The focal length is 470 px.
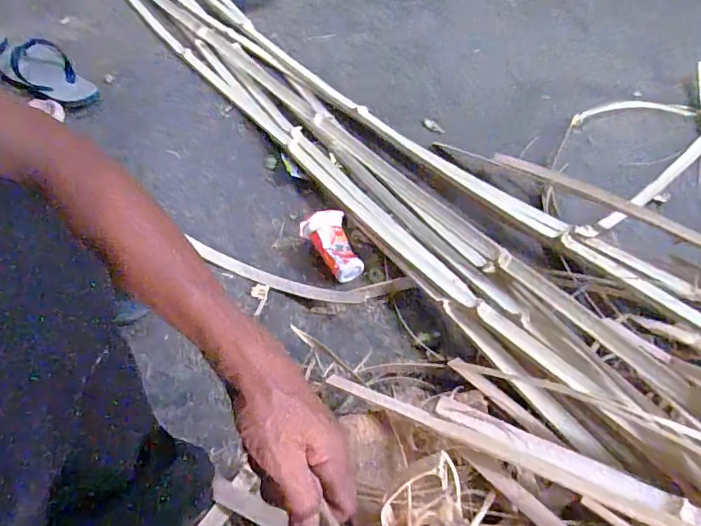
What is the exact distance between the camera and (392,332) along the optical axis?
61.6 centimetres

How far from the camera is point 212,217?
2.498 ft

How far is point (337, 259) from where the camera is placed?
2.071 ft

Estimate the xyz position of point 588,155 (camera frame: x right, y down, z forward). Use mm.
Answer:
(456, -206, 910)

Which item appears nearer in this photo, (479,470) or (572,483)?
(572,483)

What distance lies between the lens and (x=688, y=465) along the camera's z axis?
0.42 metres

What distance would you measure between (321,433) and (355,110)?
644mm

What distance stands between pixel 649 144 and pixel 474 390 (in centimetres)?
65.8

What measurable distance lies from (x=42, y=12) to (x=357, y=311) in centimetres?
108.9

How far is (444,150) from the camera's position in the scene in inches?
32.73

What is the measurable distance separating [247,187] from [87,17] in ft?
2.54

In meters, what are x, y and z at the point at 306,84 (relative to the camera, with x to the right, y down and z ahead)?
(-0.088, -0.359, 0.928)

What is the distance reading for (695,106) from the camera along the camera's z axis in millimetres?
878

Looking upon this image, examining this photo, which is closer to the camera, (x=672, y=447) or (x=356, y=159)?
(x=672, y=447)

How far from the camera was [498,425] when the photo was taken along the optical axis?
45.8 cm

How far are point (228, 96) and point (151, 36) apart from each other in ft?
1.13

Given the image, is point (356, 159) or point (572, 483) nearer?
point (572, 483)

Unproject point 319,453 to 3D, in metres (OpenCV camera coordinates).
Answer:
(-0.021, 0.130, 0.325)

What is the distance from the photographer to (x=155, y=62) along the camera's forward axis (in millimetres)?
1022

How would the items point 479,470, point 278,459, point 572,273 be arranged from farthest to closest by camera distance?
1. point 572,273
2. point 479,470
3. point 278,459

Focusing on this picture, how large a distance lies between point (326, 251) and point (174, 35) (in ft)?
2.39

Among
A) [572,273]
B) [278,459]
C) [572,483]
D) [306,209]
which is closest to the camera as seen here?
[278,459]

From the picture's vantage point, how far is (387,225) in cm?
67.2
